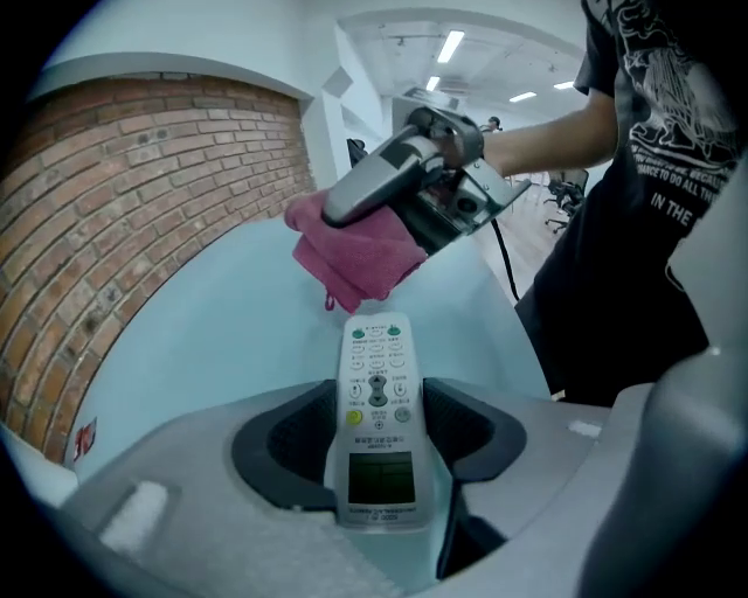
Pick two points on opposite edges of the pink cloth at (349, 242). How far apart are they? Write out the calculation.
Actual span ≈ 7.4 cm
Opposite edges: (308, 270), (394, 213)
Span in pixels = sqrt((394 - 308)^2 + (270 - 213)^2) = 103 px
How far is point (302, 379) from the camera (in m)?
0.128
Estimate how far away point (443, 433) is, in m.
0.067
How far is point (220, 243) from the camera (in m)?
0.463
